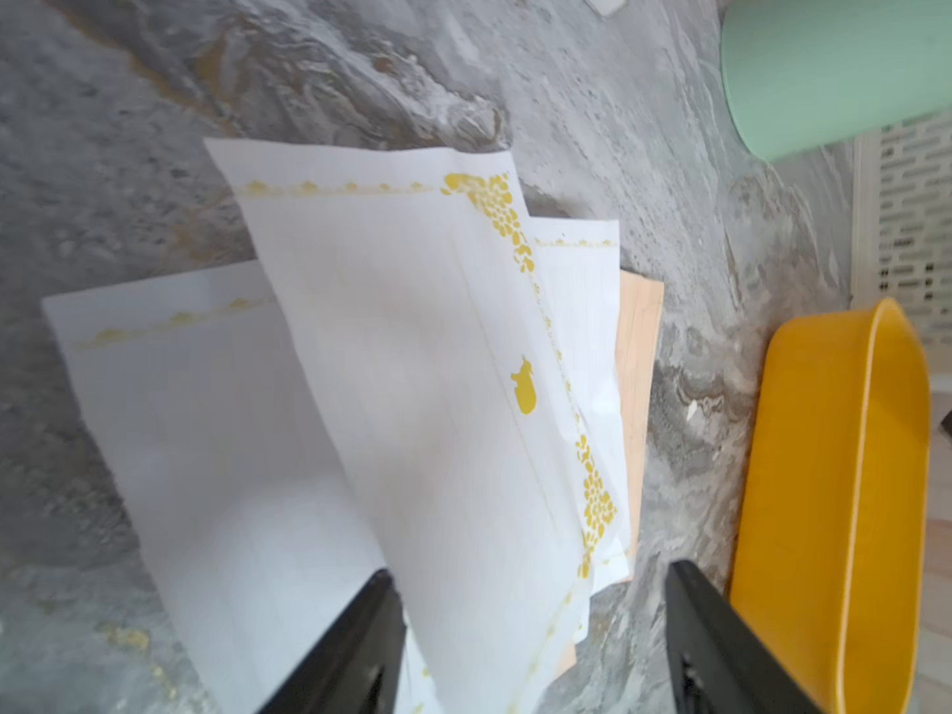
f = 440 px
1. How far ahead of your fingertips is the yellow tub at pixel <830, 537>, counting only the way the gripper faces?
0.093 metres along the approach axis.
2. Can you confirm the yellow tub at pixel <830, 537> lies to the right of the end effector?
Yes.
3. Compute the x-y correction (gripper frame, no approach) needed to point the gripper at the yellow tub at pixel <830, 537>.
The gripper should go 0.151 metres to the right and 0.100 metres down.
